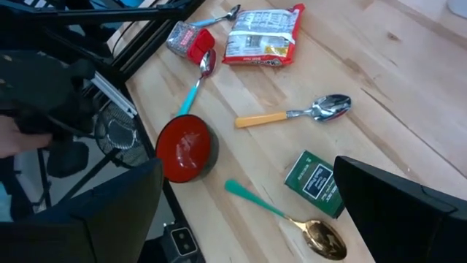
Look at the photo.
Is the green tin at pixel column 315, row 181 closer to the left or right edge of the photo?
right

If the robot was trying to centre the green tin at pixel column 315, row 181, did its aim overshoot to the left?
yes

